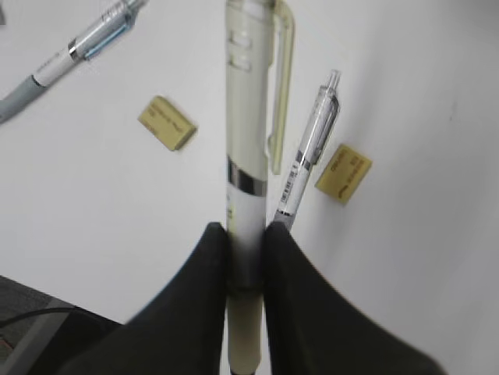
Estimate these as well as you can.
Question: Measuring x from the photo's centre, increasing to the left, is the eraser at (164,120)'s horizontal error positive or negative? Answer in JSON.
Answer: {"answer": "positive"}

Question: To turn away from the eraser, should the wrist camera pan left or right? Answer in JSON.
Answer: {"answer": "right"}

